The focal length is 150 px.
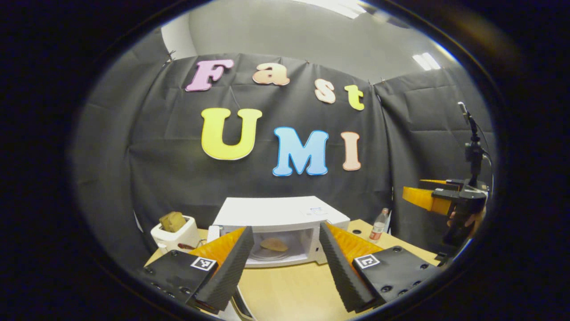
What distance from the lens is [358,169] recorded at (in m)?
1.012

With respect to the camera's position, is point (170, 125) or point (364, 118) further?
point (364, 118)

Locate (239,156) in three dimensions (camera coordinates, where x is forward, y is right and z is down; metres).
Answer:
(0.747, -0.243, -0.042)

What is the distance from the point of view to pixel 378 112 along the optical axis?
1.040 metres

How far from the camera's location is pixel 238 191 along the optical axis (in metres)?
0.732

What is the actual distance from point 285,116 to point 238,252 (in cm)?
87.8

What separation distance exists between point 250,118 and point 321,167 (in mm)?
570

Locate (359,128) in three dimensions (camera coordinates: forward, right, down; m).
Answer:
(1.041, 0.622, -0.330)

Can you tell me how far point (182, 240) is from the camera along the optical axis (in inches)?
13.06

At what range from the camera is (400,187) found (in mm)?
822

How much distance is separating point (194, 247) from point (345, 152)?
1.118 m

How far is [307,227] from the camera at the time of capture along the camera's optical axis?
1.315 ft

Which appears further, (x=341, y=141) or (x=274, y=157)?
(x=341, y=141)

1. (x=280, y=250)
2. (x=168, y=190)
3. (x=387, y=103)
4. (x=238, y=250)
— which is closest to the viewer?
(x=238, y=250)

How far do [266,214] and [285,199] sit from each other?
187mm

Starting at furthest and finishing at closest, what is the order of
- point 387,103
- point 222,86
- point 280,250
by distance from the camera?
point 387,103 → point 222,86 → point 280,250

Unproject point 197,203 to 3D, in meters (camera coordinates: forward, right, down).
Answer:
(0.633, -0.470, 0.246)

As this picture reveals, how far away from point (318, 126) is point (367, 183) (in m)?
0.650

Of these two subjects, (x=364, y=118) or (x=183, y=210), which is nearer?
(x=183, y=210)

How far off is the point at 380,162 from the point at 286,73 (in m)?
1.104

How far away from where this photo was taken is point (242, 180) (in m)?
0.747

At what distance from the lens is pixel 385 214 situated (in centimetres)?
52.4

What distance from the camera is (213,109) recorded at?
0.702 metres
